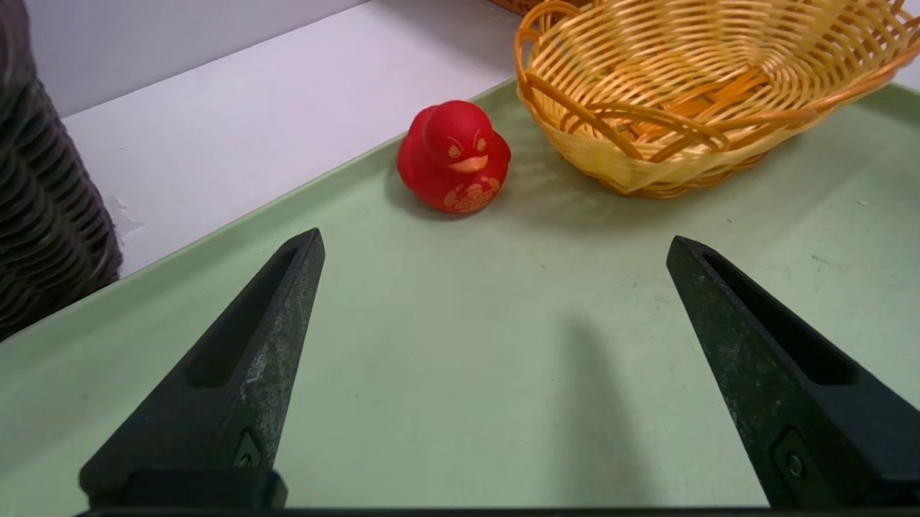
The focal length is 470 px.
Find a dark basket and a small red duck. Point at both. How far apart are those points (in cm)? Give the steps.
Dark basket: pixel (59, 245), depth ≈ 14.8 cm
Small red duck: pixel (455, 153), depth ≈ 17.2 cm
Offset across the image ≈ 13.3 cm
Depth offset = 17.2 − 14.8 = 2.4 cm
Total distance = √(offset across the image² + depth offset²) = √(13.3² + 2.4²) = 13.5 cm
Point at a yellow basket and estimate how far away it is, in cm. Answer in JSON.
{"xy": [672, 85], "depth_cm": 21.7}
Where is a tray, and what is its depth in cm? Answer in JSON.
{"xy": [506, 386], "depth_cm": 14.9}
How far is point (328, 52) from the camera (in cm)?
29.2
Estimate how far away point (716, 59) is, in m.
0.23
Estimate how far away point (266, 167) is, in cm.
22.6
